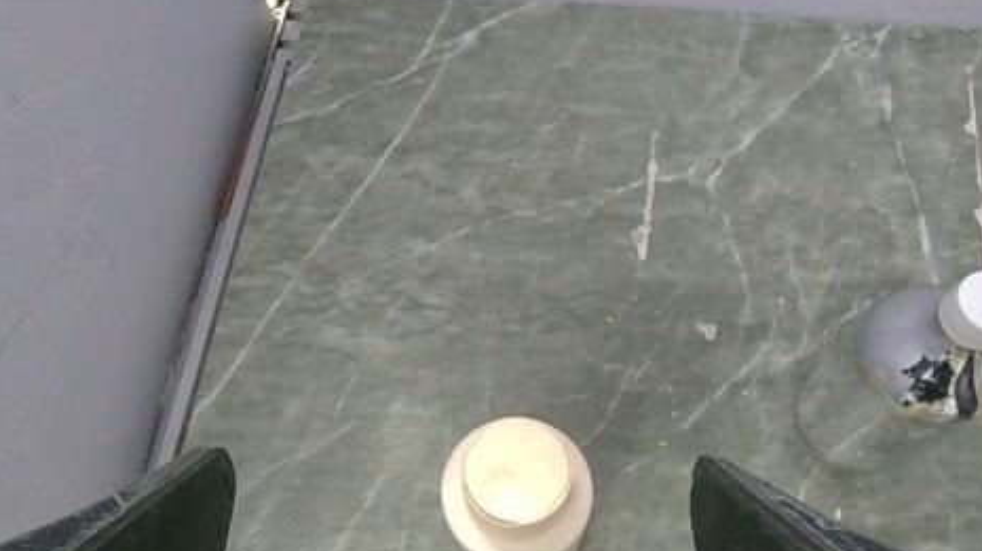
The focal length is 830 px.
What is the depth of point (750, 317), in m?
0.534
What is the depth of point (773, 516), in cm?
10.9
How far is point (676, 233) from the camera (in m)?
0.560
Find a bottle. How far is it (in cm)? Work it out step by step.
Position in the image: (921, 362)
Edge pixels: (880, 303), (948, 424)
Size in pixels = √((948 - 880)² + (424 - 303)²) = 139 px
Actual size ≈ 6.7 cm
Distance from the camera = focal length × actual size / size in pixels = 830 × 6.7 / 139 = 40.0 cm
